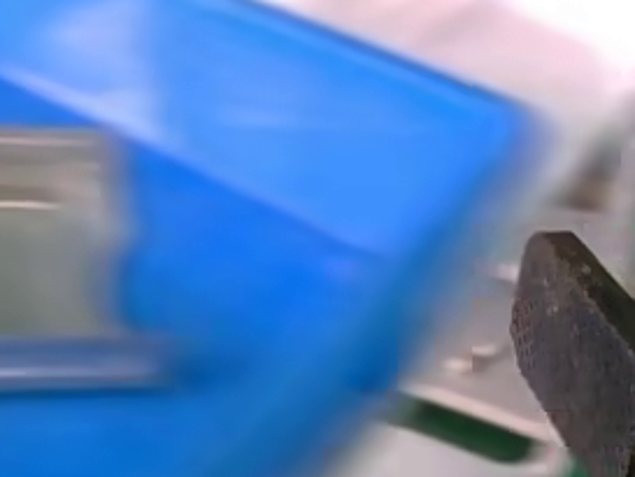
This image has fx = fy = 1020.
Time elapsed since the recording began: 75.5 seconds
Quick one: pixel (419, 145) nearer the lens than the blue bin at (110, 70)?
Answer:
Yes
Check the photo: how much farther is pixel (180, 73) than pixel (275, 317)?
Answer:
About 2.1 inches
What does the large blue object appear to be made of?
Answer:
It appears to be made of smooth plastic.
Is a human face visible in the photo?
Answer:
No, it is not.
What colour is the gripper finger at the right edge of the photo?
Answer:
Dark grey to black
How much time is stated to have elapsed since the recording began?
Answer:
75.5 seconds
